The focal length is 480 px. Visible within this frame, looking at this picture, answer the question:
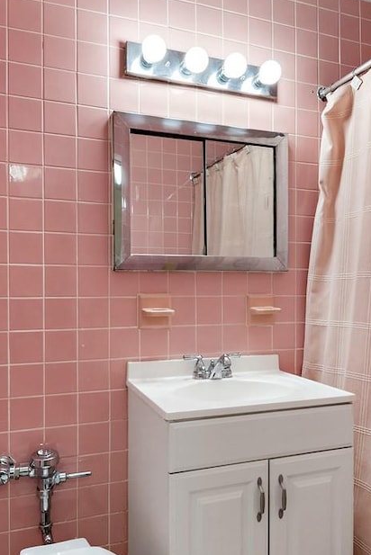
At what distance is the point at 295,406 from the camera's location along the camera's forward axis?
1.41 metres

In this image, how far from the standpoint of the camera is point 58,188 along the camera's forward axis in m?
1.66

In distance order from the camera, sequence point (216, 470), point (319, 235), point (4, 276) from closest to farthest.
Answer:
point (216, 470) < point (4, 276) < point (319, 235)

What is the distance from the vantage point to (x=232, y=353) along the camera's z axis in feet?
6.08

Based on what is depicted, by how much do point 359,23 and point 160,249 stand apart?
1.37 m

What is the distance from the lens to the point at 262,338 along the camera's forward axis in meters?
1.92

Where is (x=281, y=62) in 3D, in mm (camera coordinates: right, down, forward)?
(392, -874, 1999)

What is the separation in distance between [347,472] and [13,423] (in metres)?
1.10

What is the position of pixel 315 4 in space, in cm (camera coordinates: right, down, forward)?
(54, -114, 206)

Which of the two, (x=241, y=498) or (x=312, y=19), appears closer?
(x=241, y=498)

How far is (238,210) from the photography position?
1.87m

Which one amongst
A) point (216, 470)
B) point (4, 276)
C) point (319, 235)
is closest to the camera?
point (216, 470)

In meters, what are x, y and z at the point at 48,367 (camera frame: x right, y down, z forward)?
(-0.47, 0.31, 1.62)

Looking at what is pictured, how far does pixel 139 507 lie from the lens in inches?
61.5

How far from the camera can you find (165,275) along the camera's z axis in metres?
1.78

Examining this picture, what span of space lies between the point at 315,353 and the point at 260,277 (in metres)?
0.38

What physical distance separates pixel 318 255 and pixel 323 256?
22 millimetres

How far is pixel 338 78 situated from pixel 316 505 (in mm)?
1701

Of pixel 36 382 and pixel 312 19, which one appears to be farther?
pixel 312 19

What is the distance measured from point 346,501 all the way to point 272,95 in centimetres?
153

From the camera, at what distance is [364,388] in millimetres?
1632

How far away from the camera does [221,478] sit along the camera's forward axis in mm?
1316

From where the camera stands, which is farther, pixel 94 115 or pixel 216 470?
pixel 94 115
